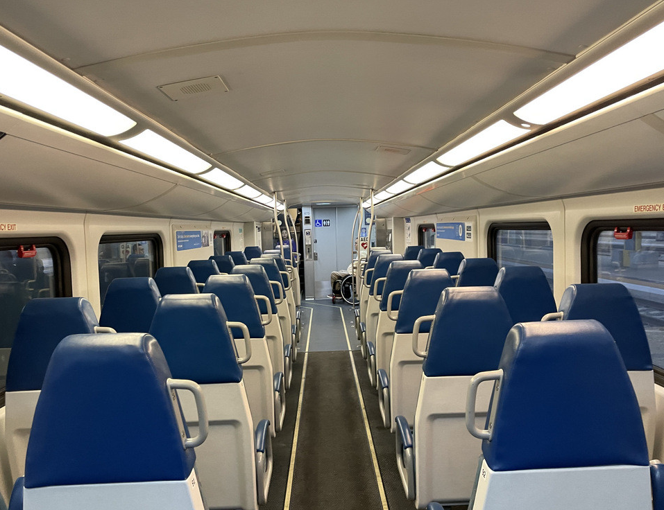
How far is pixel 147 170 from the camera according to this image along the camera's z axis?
3720 mm

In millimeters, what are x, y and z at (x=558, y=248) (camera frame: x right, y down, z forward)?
(2189, -63, 4660)

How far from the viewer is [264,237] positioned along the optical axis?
14.7 m

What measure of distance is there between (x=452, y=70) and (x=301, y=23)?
86 centimetres

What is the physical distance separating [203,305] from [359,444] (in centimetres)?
247

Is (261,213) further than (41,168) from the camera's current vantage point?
Yes

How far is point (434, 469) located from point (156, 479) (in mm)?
1779

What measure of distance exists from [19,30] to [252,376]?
290 centimetres

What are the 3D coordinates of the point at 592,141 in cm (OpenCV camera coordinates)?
(144, -63, 267)

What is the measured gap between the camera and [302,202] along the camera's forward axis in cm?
1291

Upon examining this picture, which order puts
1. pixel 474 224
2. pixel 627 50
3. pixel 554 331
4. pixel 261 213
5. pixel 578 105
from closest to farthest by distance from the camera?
pixel 554 331
pixel 627 50
pixel 578 105
pixel 474 224
pixel 261 213

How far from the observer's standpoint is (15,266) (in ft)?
12.3

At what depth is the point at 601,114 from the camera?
7.55 ft

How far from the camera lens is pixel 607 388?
1361mm

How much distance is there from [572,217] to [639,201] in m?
0.98

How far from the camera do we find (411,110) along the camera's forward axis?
3127 millimetres

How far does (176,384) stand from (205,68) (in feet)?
4.72

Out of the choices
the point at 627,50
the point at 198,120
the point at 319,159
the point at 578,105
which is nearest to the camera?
the point at 627,50

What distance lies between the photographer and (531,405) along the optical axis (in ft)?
4.47

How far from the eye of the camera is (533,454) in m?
1.38

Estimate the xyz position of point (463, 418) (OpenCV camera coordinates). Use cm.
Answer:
(74, 92, 268)

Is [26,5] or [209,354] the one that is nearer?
[26,5]

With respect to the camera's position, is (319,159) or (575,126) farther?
(319,159)
